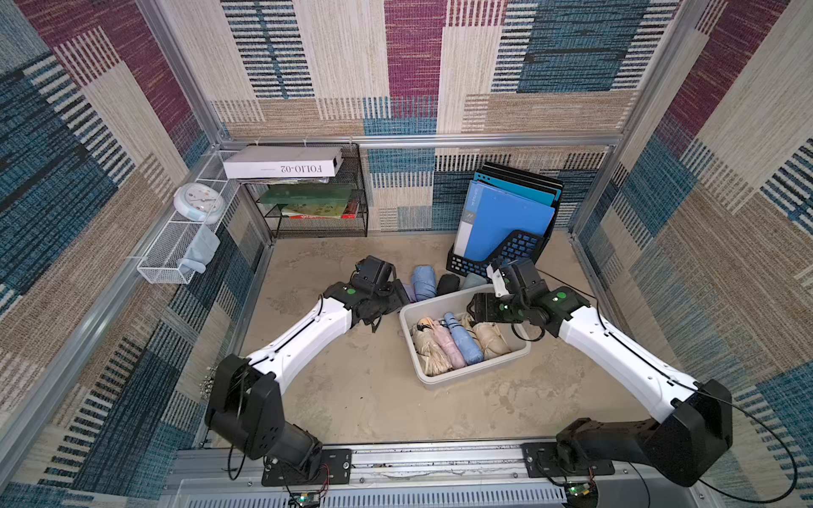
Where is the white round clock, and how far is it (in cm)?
(204, 202), 77.0 cm
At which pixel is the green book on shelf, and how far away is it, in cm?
(274, 194), 99.4 cm
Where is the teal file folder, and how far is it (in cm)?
(546, 194), 89.3 cm
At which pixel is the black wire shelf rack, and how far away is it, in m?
(334, 206), 1.038 m
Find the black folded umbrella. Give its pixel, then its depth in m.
(448, 282), 1.063 m
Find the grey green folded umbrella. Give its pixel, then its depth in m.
(471, 280), 1.051 m
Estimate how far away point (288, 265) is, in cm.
114.2
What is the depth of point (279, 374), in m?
0.445
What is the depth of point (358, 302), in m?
0.583
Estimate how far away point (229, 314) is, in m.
1.013
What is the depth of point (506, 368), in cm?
89.8
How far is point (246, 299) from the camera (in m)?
1.110
